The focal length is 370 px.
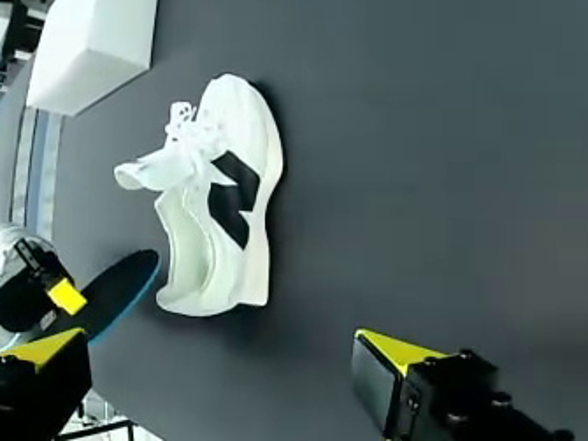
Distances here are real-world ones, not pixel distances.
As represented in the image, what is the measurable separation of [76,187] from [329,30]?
70.0cm

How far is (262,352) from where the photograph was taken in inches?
16.90

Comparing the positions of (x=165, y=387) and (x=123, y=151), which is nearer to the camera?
(x=165, y=387)

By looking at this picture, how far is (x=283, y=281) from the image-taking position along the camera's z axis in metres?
0.420

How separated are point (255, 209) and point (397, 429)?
343 mm

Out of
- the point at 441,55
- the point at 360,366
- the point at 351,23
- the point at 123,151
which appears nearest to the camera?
the point at 360,366

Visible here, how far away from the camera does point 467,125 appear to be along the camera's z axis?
310 millimetres

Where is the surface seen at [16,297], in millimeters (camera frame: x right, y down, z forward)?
(-316, 97, 334)

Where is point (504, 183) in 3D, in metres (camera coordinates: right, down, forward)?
(0.190, -0.029, 0.290)

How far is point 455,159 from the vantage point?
0.318 meters

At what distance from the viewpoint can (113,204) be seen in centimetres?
65.5

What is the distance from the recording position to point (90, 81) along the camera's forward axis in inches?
24.74

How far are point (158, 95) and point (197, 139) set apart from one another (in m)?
0.272

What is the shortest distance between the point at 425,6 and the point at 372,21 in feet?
0.215

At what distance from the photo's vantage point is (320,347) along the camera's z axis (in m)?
0.385

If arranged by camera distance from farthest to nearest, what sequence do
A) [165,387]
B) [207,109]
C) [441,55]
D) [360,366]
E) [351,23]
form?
[165,387] > [207,109] > [351,23] > [441,55] > [360,366]

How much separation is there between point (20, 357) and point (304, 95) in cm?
40.0

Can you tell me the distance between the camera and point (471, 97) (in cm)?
30.7

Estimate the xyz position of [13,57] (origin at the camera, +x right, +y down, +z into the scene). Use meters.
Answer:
(-2.585, -1.560, 2.480)

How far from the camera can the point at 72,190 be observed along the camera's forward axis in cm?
79.1

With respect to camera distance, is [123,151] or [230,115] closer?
[230,115]

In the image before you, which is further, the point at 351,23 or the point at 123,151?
the point at 123,151

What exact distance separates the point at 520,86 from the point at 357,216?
21.0cm
